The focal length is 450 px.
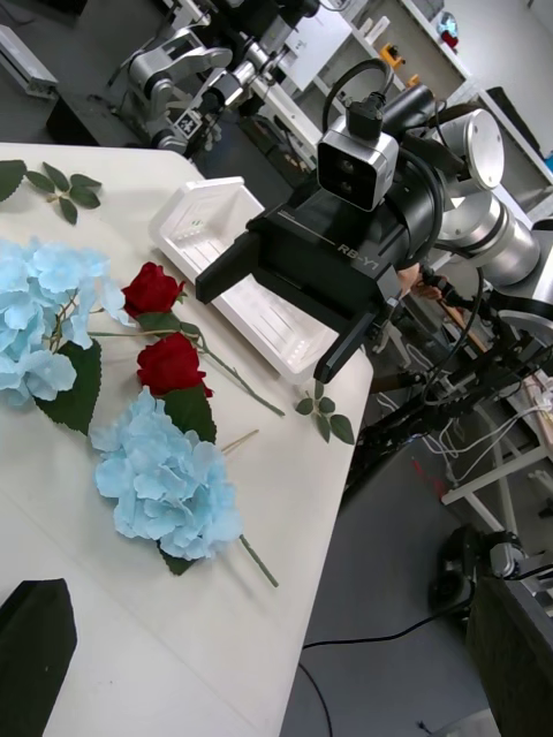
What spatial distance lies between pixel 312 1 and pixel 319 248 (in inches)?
84.40

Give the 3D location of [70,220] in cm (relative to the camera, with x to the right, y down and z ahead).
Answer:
(-28.9, -21.1, 63.8)

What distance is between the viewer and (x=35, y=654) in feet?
0.293

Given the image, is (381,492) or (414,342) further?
(414,342)

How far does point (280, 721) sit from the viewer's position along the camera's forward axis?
1.373 ft

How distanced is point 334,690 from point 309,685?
0.360 feet

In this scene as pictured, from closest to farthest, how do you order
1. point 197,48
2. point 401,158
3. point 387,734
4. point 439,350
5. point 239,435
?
point 401,158, point 239,435, point 387,734, point 197,48, point 439,350

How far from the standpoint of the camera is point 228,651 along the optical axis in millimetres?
423

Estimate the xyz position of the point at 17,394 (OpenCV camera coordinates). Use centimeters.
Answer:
(-24.3, 2.4, 42.6)

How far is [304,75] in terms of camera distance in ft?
8.859

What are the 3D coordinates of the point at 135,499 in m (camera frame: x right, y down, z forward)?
(-0.126, 0.119, 0.411)

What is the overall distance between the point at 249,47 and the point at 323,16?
0.921m

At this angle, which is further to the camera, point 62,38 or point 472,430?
point 472,430

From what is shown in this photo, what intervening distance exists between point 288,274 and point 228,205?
2.056 ft

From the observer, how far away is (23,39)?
2.511m

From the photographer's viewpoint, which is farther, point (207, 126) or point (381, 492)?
point (381, 492)

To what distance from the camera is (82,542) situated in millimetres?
390

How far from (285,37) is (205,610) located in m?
2.351

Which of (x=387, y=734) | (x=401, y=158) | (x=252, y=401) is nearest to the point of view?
(x=401, y=158)

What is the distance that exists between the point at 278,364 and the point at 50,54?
9.670 feet

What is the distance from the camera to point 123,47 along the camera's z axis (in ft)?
11.878

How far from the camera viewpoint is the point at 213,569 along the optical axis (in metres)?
0.465

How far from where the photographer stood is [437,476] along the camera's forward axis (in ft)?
9.849
